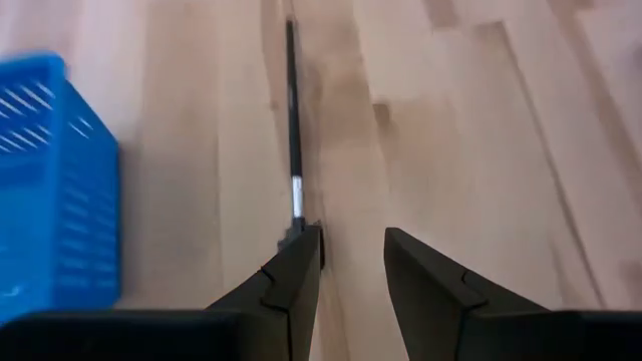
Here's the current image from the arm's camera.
1. Quick sanity check: point x=322, y=118 more than 10 inches out from the camera? Format: JSON
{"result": false}
2. Where along the depth axis is point x=572, y=189, counting from the camera, in inches? Format: JSON
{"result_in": 6.4}
3. what is distance of point x=168, y=232 to the camera
Report lengths in inches. Format: JSON
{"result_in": 6.5}
4. Estimate how far from the lens point x=507, y=142 is. Report lengths in inches. Format: JSON
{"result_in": 6.8}
5. Depth order question: does point x=44, y=89 come after point x=17, y=218 going away from the camera? Format: JSON
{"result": false}
